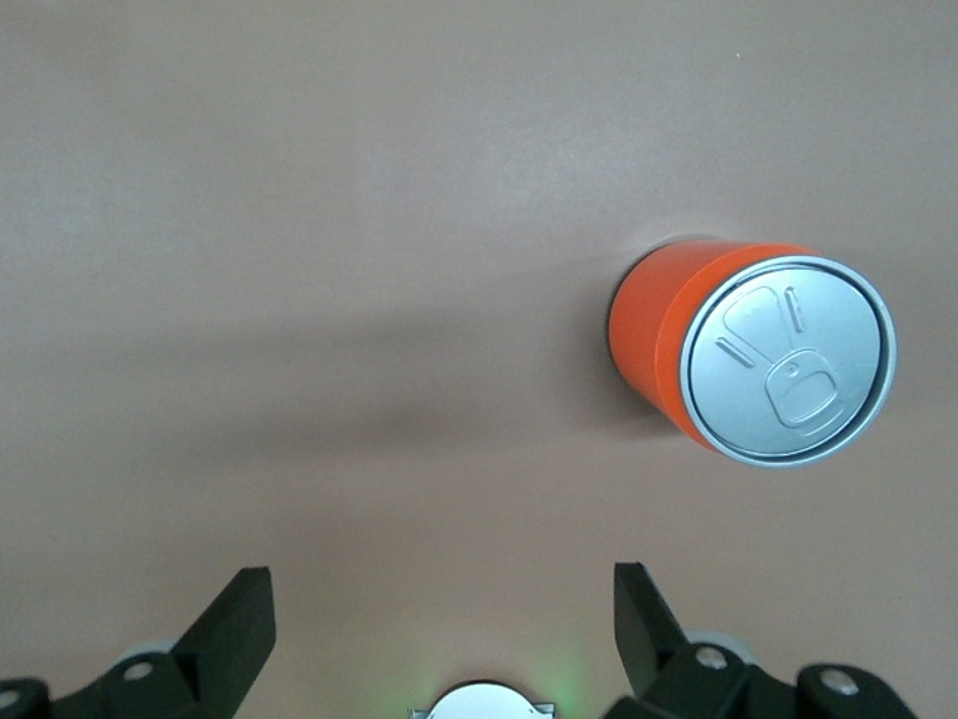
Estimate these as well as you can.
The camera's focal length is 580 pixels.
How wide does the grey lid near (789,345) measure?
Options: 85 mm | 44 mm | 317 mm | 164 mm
164 mm
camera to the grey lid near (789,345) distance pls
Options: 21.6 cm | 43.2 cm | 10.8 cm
43.2 cm
